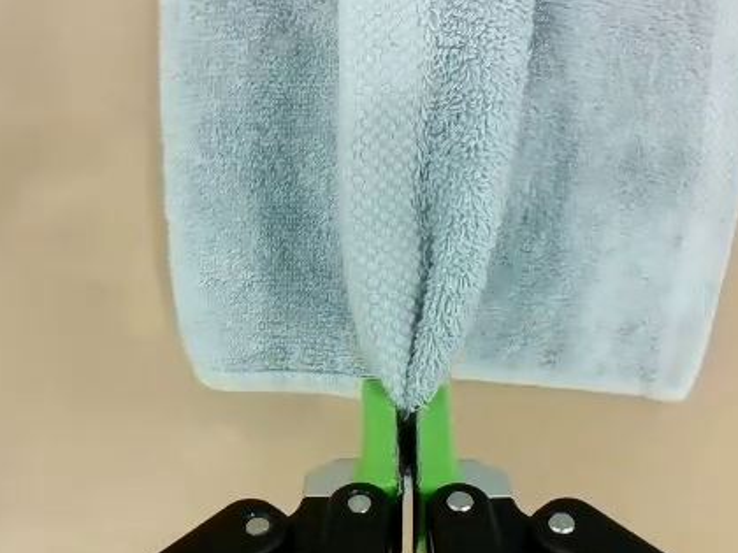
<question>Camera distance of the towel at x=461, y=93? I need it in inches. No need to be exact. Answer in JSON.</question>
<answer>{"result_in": 5}</answer>
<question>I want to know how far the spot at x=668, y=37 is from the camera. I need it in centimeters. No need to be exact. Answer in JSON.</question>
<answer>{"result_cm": 17}</answer>
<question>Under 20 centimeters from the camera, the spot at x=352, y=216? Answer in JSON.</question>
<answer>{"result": true}</answer>
